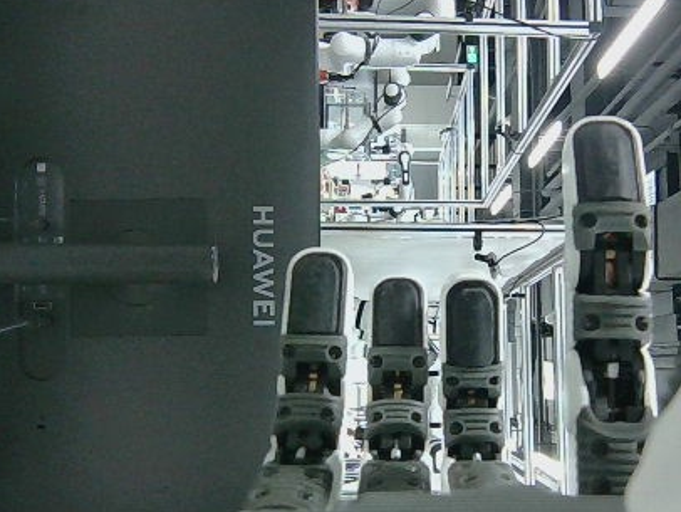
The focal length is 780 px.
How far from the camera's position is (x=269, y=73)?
2.326 ft

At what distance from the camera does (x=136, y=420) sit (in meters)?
0.695

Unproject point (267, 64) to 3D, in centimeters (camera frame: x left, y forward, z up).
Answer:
(6.4, 71.0, 17.0)

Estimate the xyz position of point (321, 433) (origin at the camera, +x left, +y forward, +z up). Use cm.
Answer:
(0.5, 19.6, -4.5)

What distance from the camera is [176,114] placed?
2.339 ft

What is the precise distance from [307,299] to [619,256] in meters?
0.086

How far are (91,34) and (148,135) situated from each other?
10.6 centimetres

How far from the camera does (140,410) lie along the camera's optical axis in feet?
2.282

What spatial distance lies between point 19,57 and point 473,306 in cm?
62.5

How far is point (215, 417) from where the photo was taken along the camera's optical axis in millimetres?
689

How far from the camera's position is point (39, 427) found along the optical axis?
2.304 ft

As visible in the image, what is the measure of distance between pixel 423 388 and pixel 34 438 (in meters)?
0.563

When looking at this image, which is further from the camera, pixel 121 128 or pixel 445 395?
pixel 121 128

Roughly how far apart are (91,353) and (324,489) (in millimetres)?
559

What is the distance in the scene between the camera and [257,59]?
2.334 ft

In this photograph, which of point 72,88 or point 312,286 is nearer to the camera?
point 312,286

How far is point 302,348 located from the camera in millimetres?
209

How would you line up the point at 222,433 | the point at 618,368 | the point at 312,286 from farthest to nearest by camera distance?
the point at 222,433 > the point at 312,286 > the point at 618,368

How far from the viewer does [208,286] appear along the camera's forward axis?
69.8 centimetres

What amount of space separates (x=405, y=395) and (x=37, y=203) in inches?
21.61

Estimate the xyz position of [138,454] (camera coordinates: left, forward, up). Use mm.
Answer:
(176, 693, -173)

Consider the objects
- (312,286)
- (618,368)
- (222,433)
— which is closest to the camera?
(618,368)

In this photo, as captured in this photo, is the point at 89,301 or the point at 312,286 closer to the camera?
the point at 312,286
